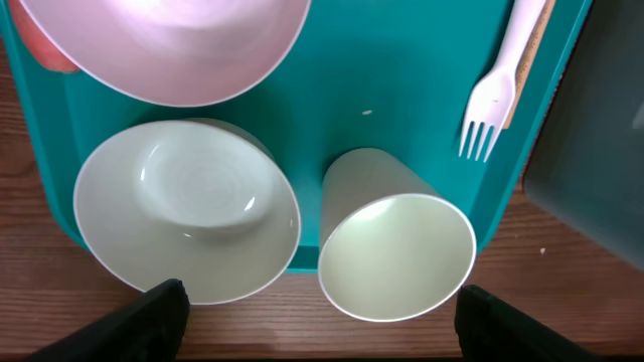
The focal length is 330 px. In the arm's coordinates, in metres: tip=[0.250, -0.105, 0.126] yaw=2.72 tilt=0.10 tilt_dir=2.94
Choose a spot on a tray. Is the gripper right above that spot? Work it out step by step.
Tray: at (389, 58)
Where the gripper would land: (303, 148)
Gap right in the image ~ 0.052 m
Gap up in the image ~ 0.056 m
Image right, in the arm's axes = (cos(yaw), sin(yaw)) = (cos(2.72), sin(2.72)) = (-0.912, 0.409)
Image up, in the arm's axes = (-sin(yaw), cos(yaw)) = (-0.409, -0.912)
Move = gap right * image right + gap up * image up = 0.052 * (-0.912, 0.409) + 0.056 * (-0.409, -0.912) = (-0.070, -0.030) m
Target = tip + move = (0.250, -0.105) + (-0.070, -0.030) = (0.180, -0.135) m
Length of the move = sqrt((-0.070)**2 + (-0.030)**2) = 0.076 m
Lined up (within 0.02 m)? 0.076 >= 0.02, so no
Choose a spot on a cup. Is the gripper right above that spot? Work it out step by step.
Cup: at (398, 239)
Where the gripper would land: (303, 148)
Gap right in the image ~ 0.058 m
Gap up in the image ~ -0.049 m
Image right, in the arm's axes = (cos(yaw), sin(yaw)) = (cos(2.72), sin(2.72)) = (-0.912, 0.409)
Image up, in the arm's axes = (-sin(yaw), cos(yaw)) = (-0.409, -0.912)
Move = gap right * image right + gap up * image up = 0.058 * (-0.912, 0.409) + (-0.049) * (-0.409, -0.912) = (-0.033, 0.068) m
Target = tip + move = (0.250, -0.105) + (-0.033, 0.068) = (0.217, -0.037) m
Length of the move = sqrt((-0.033)**2 + 0.068**2) = 0.076 m
Lined up (within 0.02 m)? 0.076 >= 0.02, so no
